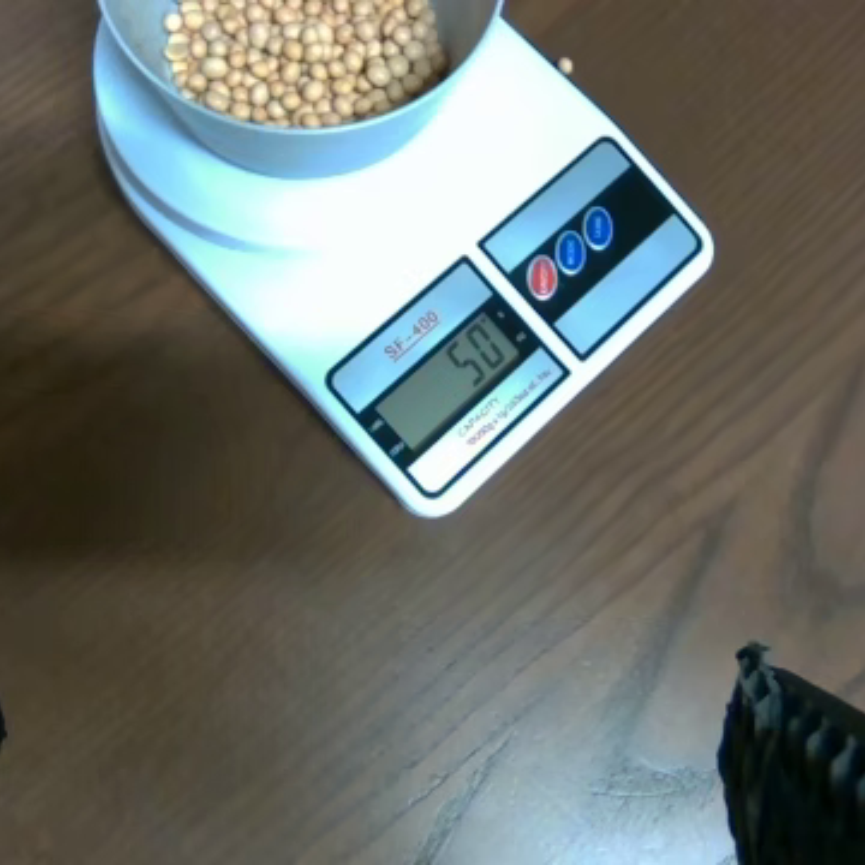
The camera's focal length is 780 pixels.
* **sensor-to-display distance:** 11 inches.
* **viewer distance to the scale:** 11 inches.
